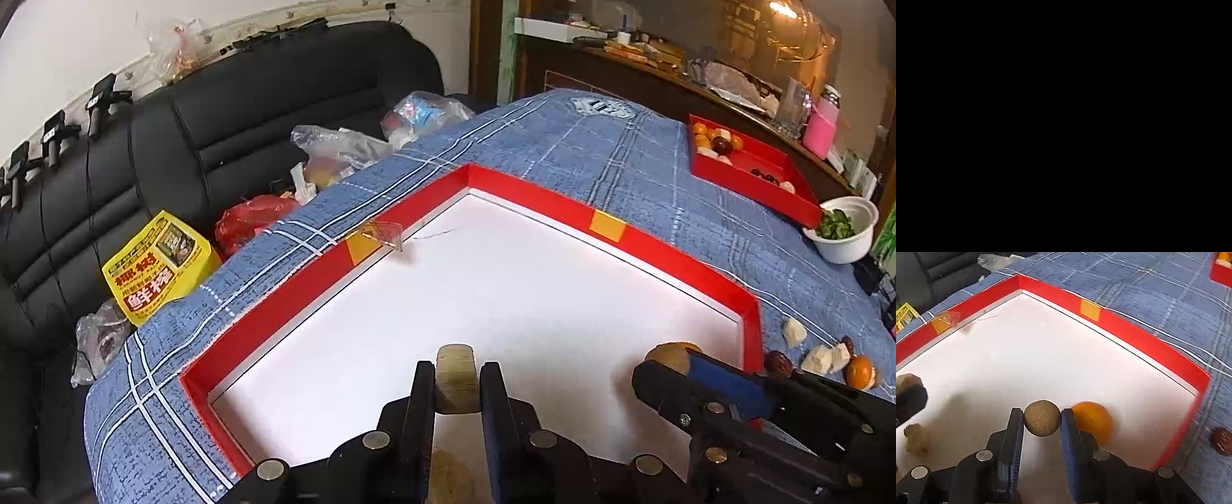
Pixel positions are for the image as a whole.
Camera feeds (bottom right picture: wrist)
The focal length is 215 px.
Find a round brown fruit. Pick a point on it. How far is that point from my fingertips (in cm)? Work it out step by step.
Where the fingertips would meet: pixel (1042, 423), depth ≈ 12.9 cm
Round brown fruit: pixel (1042, 418), depth ≈ 11.0 cm
Ahead = object depth − fingertip depth = 11.0 − 12.9 = -1.9 cm
Right of the fingertips ≈ 0.0 cm
Down from the fingertips ≈ -0.8 cm
Distance = √(ahead² + right² + down²) = √((-1.9)² + 0.0² + (-0.8)²) = 2.1 cm
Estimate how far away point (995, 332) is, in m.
0.240
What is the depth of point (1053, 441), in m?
0.146
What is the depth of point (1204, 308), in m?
0.221
